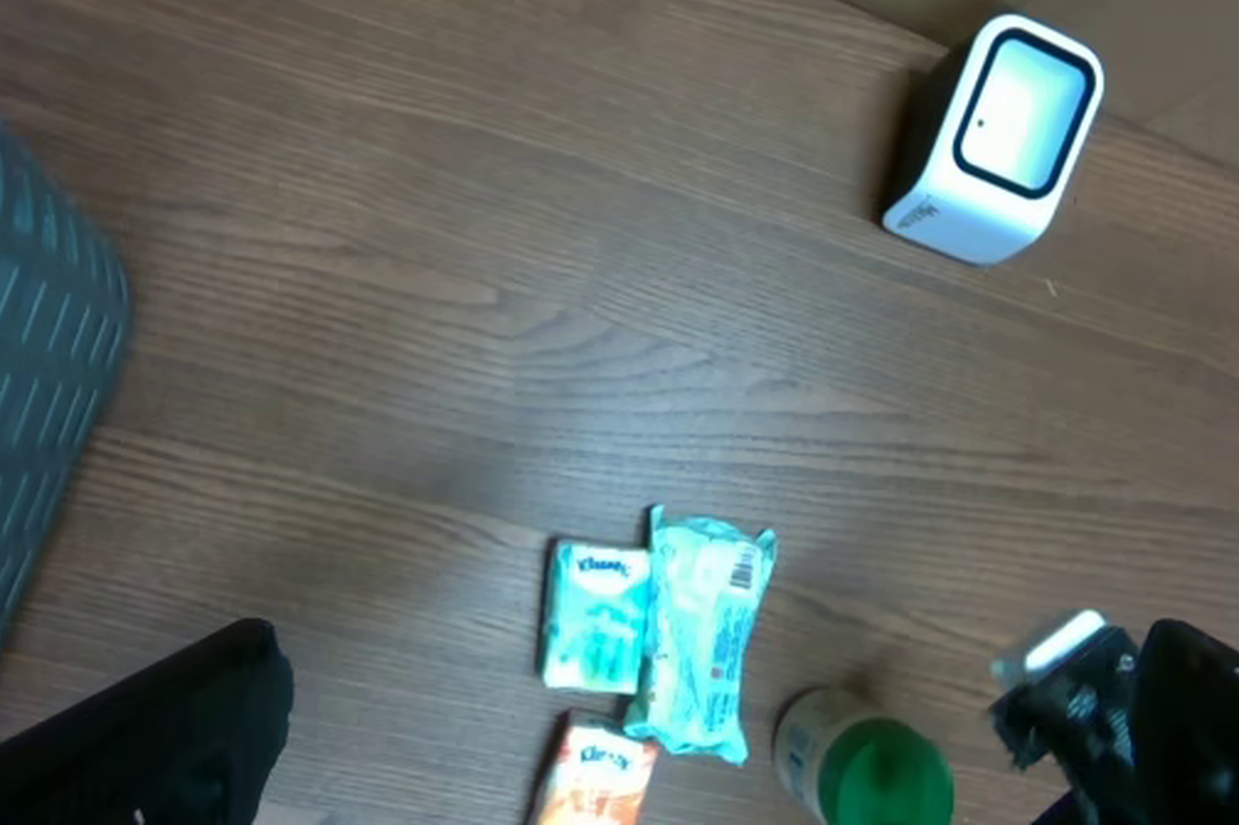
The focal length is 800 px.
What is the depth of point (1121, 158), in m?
0.573
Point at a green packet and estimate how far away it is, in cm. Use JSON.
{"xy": [713, 565], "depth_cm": 44.4}
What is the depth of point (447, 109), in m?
0.452
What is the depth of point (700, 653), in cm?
43.3
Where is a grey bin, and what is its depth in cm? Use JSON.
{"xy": [8, 294], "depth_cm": 26.3}
